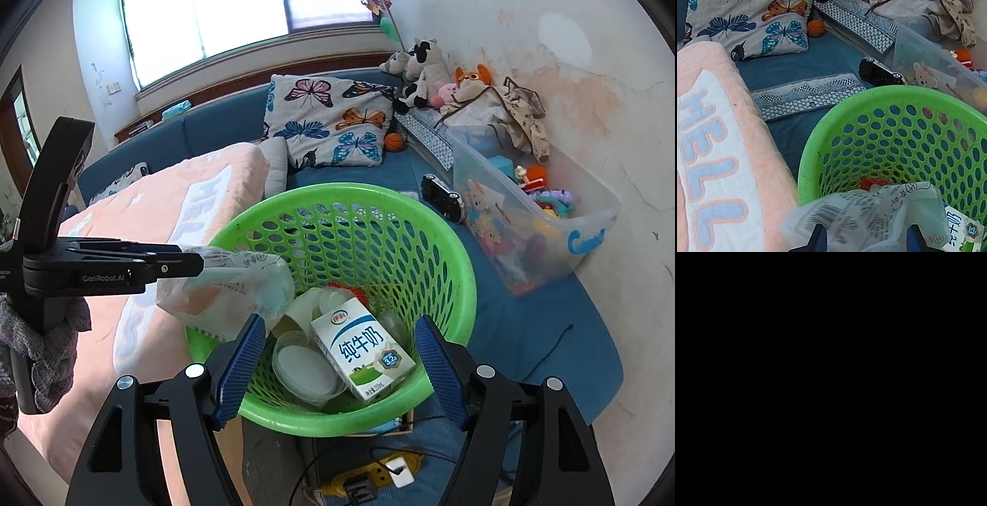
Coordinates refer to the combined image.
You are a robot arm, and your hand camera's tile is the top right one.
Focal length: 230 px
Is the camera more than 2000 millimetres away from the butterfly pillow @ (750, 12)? no
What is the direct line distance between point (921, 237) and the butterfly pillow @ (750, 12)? 1031 millimetres
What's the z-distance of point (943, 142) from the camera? 299 millimetres
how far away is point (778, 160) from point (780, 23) 868 millimetres
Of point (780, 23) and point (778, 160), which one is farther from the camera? point (780, 23)
